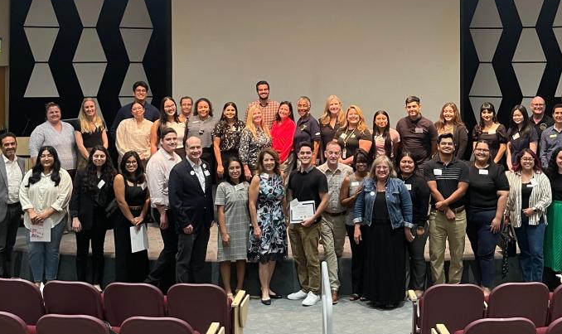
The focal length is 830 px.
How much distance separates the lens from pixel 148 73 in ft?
46.1

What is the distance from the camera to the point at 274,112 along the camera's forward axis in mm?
9440

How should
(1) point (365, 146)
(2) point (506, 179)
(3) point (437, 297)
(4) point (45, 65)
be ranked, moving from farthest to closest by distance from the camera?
(4) point (45, 65)
(1) point (365, 146)
(2) point (506, 179)
(3) point (437, 297)

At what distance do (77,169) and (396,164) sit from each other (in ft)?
10.9

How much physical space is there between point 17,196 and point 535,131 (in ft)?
17.1

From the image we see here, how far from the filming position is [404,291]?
7.50m

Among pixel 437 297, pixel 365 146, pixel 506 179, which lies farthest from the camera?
pixel 365 146

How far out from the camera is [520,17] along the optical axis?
535 inches

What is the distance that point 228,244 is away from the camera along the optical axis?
753cm

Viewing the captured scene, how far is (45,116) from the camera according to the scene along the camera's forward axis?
43.9 feet

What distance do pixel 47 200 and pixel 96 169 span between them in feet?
1.86

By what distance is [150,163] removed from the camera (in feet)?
24.6

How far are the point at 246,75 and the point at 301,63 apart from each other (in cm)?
84

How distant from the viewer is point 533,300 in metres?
5.68

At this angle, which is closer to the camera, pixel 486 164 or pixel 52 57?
pixel 486 164

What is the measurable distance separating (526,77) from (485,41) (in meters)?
0.93

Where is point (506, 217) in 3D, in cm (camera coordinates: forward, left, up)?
(738, -201, -45)

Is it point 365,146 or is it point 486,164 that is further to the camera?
point 365,146

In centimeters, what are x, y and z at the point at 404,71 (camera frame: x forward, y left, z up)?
(1222, -183, 141)

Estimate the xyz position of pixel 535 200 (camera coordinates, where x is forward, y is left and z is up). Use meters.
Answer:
(7.21, -2.22, -0.29)

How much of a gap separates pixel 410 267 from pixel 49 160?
3434mm

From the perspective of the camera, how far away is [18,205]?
8.06 metres

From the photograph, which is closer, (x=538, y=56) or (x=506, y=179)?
(x=506, y=179)
